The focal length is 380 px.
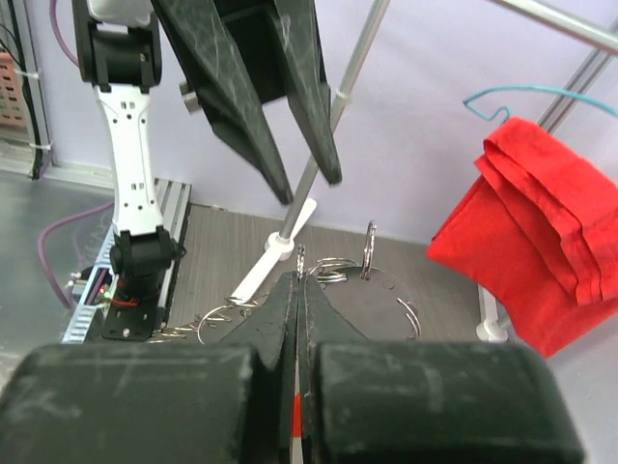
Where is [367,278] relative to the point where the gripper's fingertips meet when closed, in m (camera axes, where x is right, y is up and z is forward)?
(0.028, 0.001, 0.004)

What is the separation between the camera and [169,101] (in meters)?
0.73

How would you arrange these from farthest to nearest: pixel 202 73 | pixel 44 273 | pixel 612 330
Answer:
pixel 612 330
pixel 44 273
pixel 202 73

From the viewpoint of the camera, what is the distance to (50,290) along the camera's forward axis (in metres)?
0.59

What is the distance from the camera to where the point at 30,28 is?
62.1 centimetres

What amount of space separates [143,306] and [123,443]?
633mm

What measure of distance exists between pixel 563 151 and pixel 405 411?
66.9 cm

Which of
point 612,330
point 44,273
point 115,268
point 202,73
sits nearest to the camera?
point 202,73

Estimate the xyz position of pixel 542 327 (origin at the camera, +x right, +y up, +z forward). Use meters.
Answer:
(0.408, -0.155, 0.642)

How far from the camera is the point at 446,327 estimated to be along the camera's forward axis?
2.576 ft

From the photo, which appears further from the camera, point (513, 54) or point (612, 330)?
point (513, 54)

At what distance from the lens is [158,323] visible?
601 mm

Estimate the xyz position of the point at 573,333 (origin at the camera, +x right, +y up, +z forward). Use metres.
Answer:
(0.445, -0.161, 0.620)

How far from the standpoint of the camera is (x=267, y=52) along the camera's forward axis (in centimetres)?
19.1

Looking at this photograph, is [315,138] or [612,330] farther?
[612,330]

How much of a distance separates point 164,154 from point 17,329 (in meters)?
0.43

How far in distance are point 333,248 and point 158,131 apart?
448 mm

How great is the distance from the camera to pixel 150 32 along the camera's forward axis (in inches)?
18.23

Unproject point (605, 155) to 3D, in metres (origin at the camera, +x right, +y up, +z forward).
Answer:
(0.566, 0.152, 0.703)

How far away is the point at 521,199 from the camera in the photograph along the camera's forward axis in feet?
2.01

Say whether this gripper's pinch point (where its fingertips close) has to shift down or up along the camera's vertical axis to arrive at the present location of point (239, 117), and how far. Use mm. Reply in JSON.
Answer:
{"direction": "up", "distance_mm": 67}

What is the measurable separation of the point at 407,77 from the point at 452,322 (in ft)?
1.67

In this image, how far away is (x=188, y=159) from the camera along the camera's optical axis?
82.4 cm

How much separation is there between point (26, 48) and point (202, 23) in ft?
2.23

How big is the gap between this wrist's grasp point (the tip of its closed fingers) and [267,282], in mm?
591

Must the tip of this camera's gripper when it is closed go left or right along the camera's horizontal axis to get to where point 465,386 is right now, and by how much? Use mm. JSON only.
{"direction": "right", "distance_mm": 16}

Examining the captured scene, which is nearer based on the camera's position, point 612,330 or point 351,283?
point 351,283
